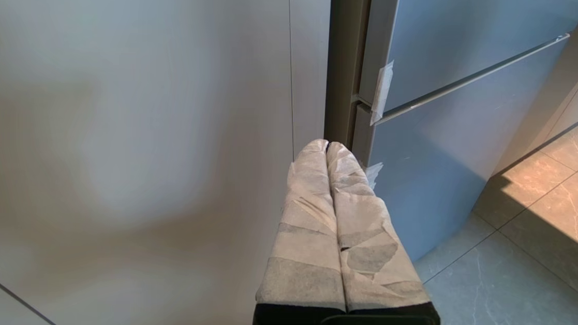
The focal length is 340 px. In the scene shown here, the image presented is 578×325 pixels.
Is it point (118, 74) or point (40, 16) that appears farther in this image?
point (118, 74)

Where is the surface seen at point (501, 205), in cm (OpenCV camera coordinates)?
(89.2, 18.1, 140.9)

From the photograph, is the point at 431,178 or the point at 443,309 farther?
the point at 443,309

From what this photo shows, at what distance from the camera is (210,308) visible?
0.784 meters

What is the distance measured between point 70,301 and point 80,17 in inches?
17.10

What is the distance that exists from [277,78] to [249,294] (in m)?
0.578

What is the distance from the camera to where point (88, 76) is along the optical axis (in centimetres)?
35.8

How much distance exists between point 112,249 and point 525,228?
146.9cm

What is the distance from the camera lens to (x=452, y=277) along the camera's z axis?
119.3 cm

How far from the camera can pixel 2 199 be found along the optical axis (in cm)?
38.3

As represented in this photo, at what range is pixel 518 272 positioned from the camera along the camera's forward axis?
1.203 metres

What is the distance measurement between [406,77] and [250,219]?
1.244 ft

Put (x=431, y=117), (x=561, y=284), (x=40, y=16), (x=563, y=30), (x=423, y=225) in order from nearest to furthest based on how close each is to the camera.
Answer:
(x=40, y=16), (x=431, y=117), (x=563, y=30), (x=423, y=225), (x=561, y=284)

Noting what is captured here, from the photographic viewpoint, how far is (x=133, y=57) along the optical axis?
37.1cm

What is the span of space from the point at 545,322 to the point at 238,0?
133.5 cm

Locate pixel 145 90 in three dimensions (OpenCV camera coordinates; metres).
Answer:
(-0.169, -0.084, 0.400)

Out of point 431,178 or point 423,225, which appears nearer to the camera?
point 431,178

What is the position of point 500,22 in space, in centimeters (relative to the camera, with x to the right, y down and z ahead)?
(35.7, -23.7, 57.2)

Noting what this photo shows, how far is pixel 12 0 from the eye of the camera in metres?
0.294

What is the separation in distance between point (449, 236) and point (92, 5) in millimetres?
1318

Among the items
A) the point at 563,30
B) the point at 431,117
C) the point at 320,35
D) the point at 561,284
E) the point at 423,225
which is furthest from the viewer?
the point at 561,284

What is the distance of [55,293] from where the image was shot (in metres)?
0.503

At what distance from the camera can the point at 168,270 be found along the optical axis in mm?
617
